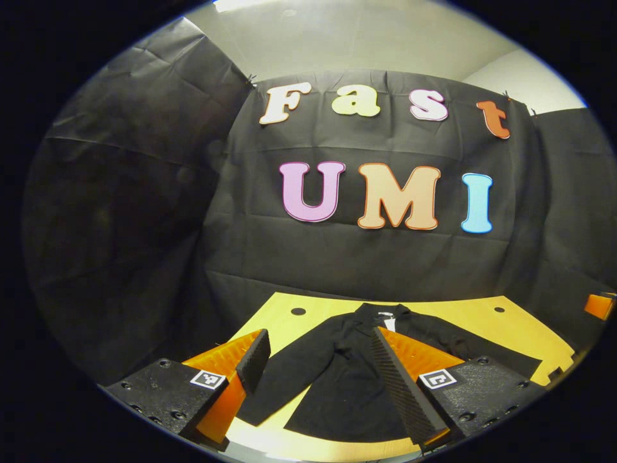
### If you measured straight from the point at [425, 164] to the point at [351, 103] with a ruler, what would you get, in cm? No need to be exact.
roughly 49 cm

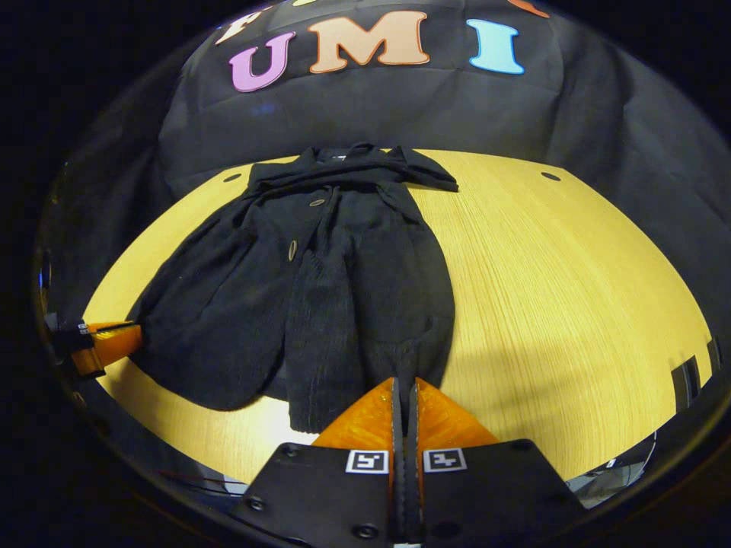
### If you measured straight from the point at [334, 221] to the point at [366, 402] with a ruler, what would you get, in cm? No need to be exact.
roughly 24 cm

